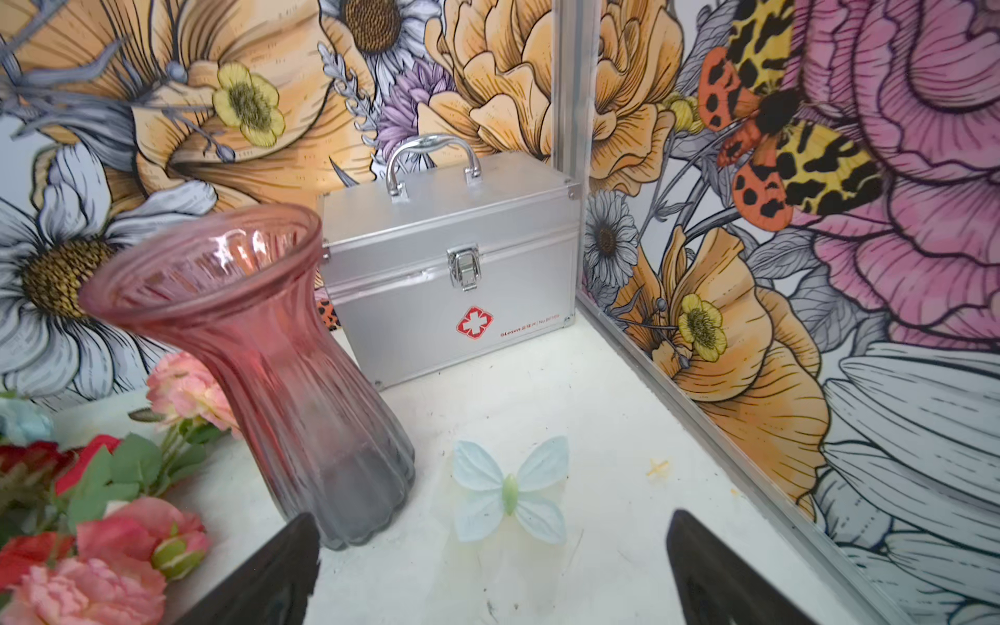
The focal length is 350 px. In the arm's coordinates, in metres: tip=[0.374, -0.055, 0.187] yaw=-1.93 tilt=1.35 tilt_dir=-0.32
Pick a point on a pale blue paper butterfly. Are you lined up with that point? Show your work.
Pale blue paper butterfly: at (509, 492)
Spot straight below the gripper: below the picture
Offset right in the picture ≈ -0.013 m
Offset up in the picture ≈ 0.101 m
Picture right, in the arm's axes = (cos(yaw), sin(yaw)) = (cos(-1.93), sin(-1.93)) = (-0.352, -0.936)
Picture up, in the arm's axes = (-sin(yaw), cos(yaw)) = (0.936, -0.352)
Move = offset right × picture right + offset up × picture up = -0.013 × (-0.352, -0.936) + 0.101 × (0.936, -0.352) = (0.099, -0.023) m
New position = tip + move = (0.374, -0.055) + (0.099, -0.023) = (0.473, -0.078) m
Length of the move = √(0.099² + (-0.023)²) = 0.102 m
Lined up (within 0.02 m)? 0.102 ≥ 0.02, so no
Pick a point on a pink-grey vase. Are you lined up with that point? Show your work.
Pink-grey vase: at (303, 412)
Spot straight below the gripper: below the picture
Offset right in the picture ≈ -0.115 m
Offset up in the picture ≈ 0.083 m
Picture right, in the arm's axes = (cos(yaw), sin(yaw)) = (cos(-1.93), sin(-1.93)) = (-0.352, -0.936)
Picture up, in the arm's axes = (-sin(yaw), cos(yaw)) = (0.936, -0.352)
Move = offset right × picture right + offset up × picture up = -0.115 × (-0.352, -0.936) + 0.083 × (0.936, -0.352) = (0.118, 0.078) m
New position = tip + move = (0.374, -0.055) + (0.118, 0.078) = (0.492, 0.023) m
Length of the move = √(0.118² + 0.078²) = 0.141 m
Lined up (within 0.02 m)? 0.141 ≥ 0.02, so no
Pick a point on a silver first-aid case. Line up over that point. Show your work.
Silver first-aid case: at (448, 280)
Spot straight below the gripper: below the picture
Offset right in the picture ≈ -0.057 m
Offset up in the picture ≈ 0.252 m
Picture right, in the arm's axes = (cos(yaw), sin(yaw)) = (cos(-1.93), sin(-1.93)) = (-0.352, -0.936)
Picture up, in the arm's axes = (-sin(yaw), cos(yaw)) = (0.936, -0.352)
Move = offset right × picture right + offset up × picture up = -0.057 × (-0.352, -0.936) + 0.252 × (0.936, -0.352) = (0.256, -0.035) m
New position = tip + move = (0.374, -0.055) + (0.256, -0.035) = (0.630, -0.090) m
Length of the move = √(0.256² + (-0.035)²) = 0.258 m
Lined up to begin with (within 0.02 m)? 0.258 ≥ 0.02, so no
